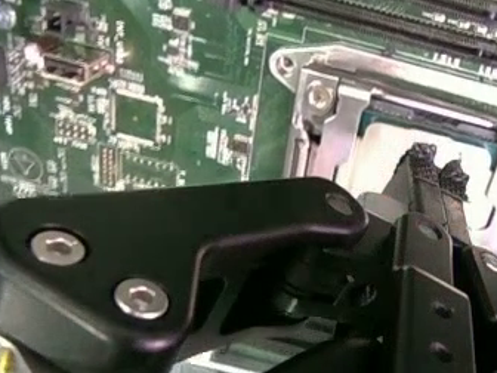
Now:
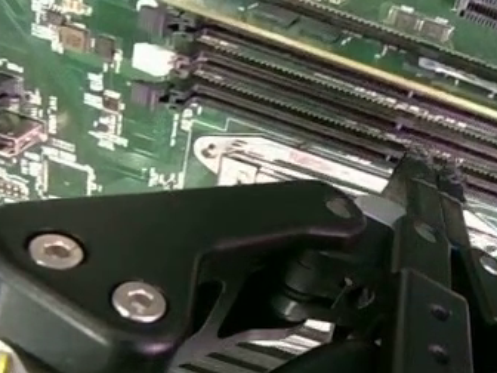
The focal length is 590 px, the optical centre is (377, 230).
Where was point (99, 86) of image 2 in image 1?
[168, 4]
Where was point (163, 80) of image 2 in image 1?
out of view
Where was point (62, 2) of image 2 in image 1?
out of view
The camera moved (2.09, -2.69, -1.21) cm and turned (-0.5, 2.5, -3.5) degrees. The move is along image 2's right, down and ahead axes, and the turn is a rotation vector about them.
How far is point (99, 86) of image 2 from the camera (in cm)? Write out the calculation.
Same point in image 1: (168, 4)
Lens distortion: small
With the camera's turn undone = (168, 4) rotated by (0.5, -2.5, 3.5) degrees = (153, -19)
Parallax in y = -19 - 86 = -105 px
Pixels from centre = -19 - 230 = -249 px
Depth = (focal length * move down - pixels from centre * move ahead) / parallax = (590 * (-2.69) - (-249) * (-1.21)) / (-105) = (-1587.1 - 301.29) / (-105) = -1888.39 / (-105) = 18.0 cm
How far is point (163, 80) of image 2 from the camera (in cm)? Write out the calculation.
Same point in image 1: out of view, so can't triangulate
Estimated depth ~ 16.2 cm
